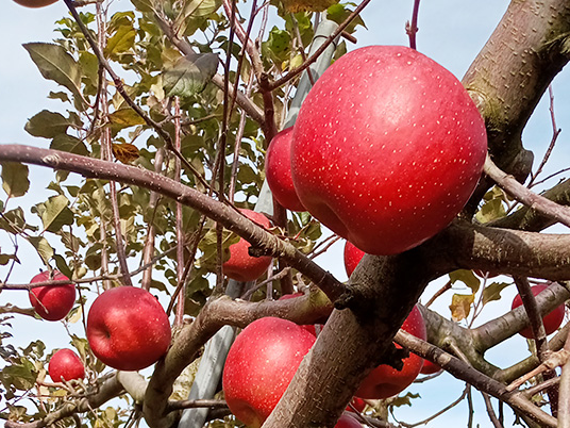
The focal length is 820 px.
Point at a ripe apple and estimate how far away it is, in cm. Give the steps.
Position in the image: (387, 148)
Edges: (370, 252), (402, 48)
Size in the image = √((402 − 370)² + (252 − 48)²) = 206 px
Physical size ≈ 8.5 cm
Distance = focal length × physical size ÷ size in the image = 820 × 8.5 ÷ 206 = 33.8 cm
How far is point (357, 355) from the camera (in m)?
0.396
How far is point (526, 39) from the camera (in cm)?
37.1
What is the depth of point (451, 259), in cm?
36.9
